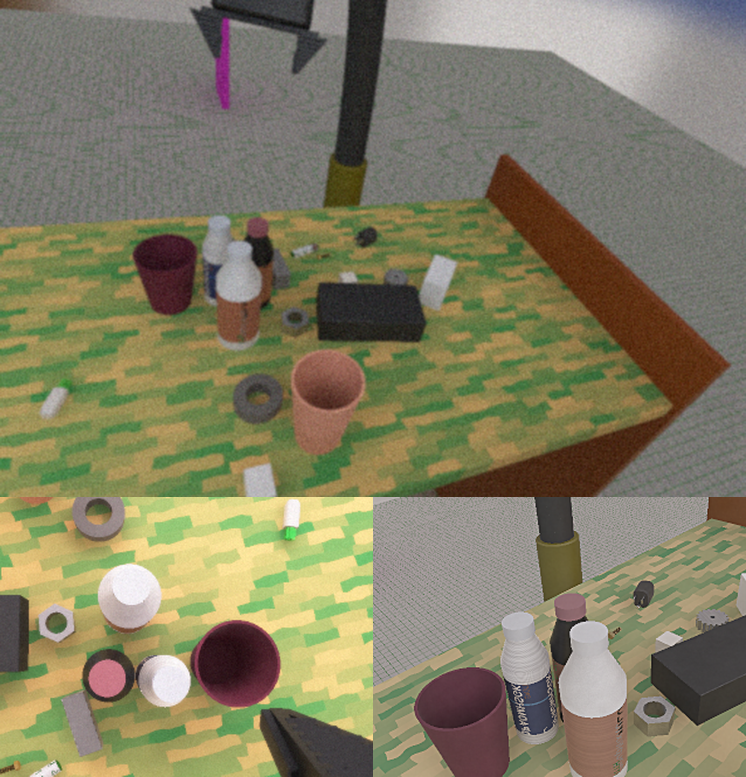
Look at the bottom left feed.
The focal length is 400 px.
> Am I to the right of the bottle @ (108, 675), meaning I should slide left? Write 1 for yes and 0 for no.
1
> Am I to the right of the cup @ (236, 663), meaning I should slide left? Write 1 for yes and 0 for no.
0
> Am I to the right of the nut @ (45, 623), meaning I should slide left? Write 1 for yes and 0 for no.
1
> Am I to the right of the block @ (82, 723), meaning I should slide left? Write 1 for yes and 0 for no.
1
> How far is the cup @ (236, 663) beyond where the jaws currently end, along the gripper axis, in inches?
about 13.5 in
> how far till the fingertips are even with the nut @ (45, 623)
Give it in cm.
about 33.4 cm
